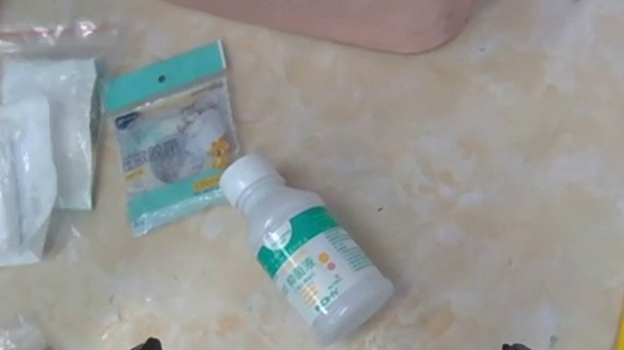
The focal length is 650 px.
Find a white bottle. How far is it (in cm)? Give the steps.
Position in the image: (322, 272)
Edges: (266, 270), (331, 216)
Span in pixels = √((331 - 266)² + (270 - 216)²) = 85 px
Actual span ≈ 4.0 cm
Depth = focal length × actual span / span in pixels = 650 × 4.0 / 85 = 30.6 cm
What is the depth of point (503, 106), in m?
0.34
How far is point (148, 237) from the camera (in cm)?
36.9
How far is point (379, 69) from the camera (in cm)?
35.7
